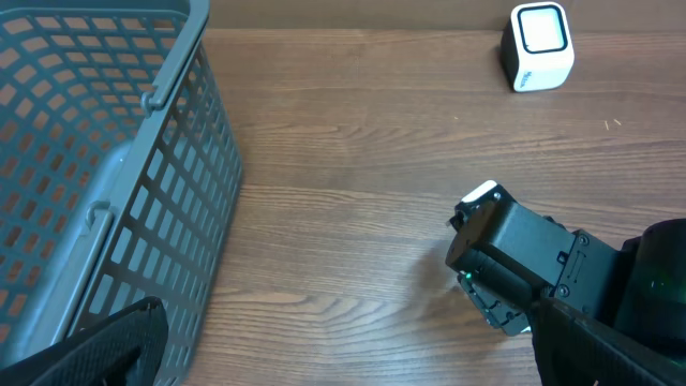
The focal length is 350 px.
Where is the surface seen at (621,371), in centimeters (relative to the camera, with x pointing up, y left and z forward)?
(-3.3, -5.1, 6.3)

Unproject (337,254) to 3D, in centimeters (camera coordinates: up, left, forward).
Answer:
(-8.5, 1.0, 48.9)

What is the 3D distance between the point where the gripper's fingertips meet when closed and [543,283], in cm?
17.0

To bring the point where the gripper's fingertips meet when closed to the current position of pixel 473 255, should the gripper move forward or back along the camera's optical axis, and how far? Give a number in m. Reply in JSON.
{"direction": "forward", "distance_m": 0.135}

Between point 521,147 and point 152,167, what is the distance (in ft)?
1.688

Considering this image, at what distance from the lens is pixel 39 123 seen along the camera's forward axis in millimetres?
442

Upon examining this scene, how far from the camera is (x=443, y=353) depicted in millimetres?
423

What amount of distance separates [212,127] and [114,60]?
169mm

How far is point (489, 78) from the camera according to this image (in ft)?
2.035

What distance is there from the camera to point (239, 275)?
0.483 m

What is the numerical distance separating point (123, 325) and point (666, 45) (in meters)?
0.894

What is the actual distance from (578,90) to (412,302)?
1.544 feet

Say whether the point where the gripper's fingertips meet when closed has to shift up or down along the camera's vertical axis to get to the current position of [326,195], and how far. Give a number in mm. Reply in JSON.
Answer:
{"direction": "up", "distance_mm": 31}

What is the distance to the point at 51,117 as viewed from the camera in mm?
454

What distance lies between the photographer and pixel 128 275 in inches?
10.42

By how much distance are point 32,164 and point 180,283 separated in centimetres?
27.2

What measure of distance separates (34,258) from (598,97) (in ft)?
2.902

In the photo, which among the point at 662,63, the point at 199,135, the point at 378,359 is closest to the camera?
the point at 199,135

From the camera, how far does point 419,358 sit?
0.422 meters

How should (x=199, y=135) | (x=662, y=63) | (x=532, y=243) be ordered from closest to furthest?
(x=532, y=243) → (x=199, y=135) → (x=662, y=63)

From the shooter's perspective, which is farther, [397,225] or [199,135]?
[397,225]

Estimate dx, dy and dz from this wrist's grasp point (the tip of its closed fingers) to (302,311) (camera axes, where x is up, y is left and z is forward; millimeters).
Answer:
(-120, 53, 361)

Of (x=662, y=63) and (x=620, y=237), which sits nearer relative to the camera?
(x=620, y=237)

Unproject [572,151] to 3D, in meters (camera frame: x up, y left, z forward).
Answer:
(0.066, -0.358, 0.540)

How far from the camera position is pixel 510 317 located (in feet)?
1.070

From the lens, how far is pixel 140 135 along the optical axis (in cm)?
26.9

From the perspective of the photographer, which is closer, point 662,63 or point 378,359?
point 378,359
